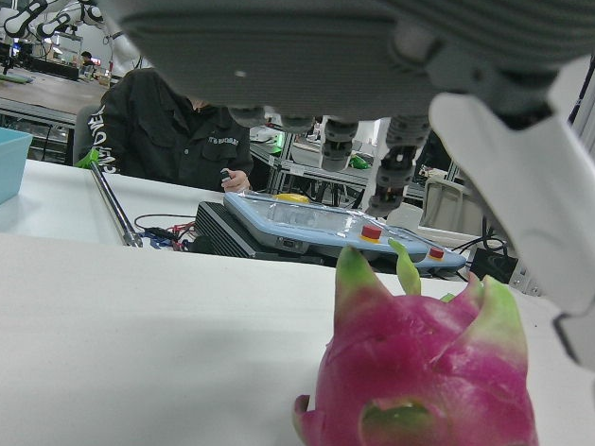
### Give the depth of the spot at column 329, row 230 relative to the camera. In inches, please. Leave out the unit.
26.0

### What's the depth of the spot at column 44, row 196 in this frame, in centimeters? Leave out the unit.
78.1

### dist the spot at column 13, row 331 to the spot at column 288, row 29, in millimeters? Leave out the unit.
274

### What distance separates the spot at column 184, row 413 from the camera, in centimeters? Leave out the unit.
23.9

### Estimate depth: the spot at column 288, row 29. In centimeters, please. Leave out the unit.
8.0

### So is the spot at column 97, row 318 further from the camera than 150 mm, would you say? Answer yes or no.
Yes

